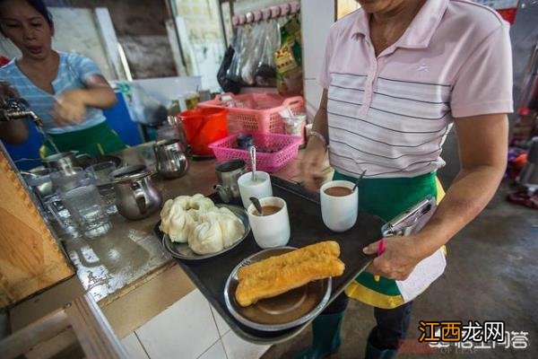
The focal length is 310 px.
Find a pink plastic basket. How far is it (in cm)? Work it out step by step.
Location: (256, 110)
Endpoints: (198, 105), (304, 111)
Apparent size = √((304 - 198)² + (111 - 105)²) = 106 px
Physical size ≈ 40.8 cm
Distance = focal length · physical size / apparent size = 310 · 40.8 / 106 = 119.3 cm
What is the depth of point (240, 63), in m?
1.493
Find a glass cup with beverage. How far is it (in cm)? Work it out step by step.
Location: (87, 210)
Endpoints: (73, 188), (103, 233)
Apparent size = √((103 - 73)² + (233 - 188)²) = 54 px
Physical size ≈ 13.1 cm
Distance = focal length · physical size / apparent size = 310 · 13.1 / 54 = 75.2 cm
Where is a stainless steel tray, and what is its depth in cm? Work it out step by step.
Location: (278, 304)
Endpoints: (224, 297), (327, 302)
Apparent size = √((327 - 224)² + (302 - 297)²) = 103 px
Physical size ≈ 16.9 cm
Distance = focal length · physical size / apparent size = 310 · 16.9 / 103 = 50.9 cm
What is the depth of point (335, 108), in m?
0.741
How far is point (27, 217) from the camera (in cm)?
54.7
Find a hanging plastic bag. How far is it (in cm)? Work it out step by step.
Location: (290, 59)
Endpoints: (289, 95), (293, 16)
Apparent size = √((293 - 289)² + (95 - 16)²) = 79 px
Physical size ≈ 32.7 cm
Distance = focal length · physical size / apparent size = 310 · 32.7 / 79 = 128.3 cm
